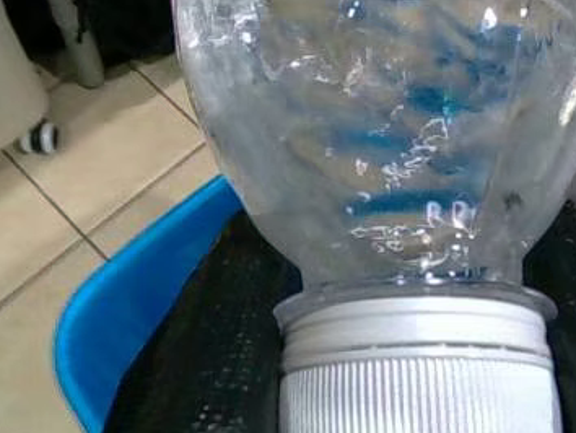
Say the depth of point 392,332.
Roughly 2.4 inches.
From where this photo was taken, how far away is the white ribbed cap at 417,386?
It's roughly 2.3 inches from the lens.
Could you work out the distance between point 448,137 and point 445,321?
That's roughly 0.8 inches.
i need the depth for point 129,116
It's roughly 35.4 inches from the lens.
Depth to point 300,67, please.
Estimated at 2.8 inches.
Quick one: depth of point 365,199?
2.7 inches from the camera.
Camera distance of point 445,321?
2.4 inches, roughly.
